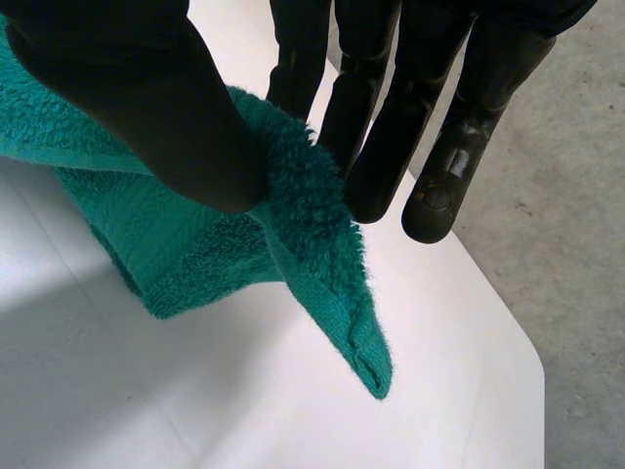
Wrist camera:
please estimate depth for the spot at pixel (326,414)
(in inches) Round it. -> 10 in.
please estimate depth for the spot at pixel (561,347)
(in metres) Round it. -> 0.61 m.
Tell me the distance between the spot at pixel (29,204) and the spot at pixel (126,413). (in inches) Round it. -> 5 in.
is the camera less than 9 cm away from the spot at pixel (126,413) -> Nope.
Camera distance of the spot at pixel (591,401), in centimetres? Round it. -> 61 cm.
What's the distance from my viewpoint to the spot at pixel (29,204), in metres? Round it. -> 0.20 m.
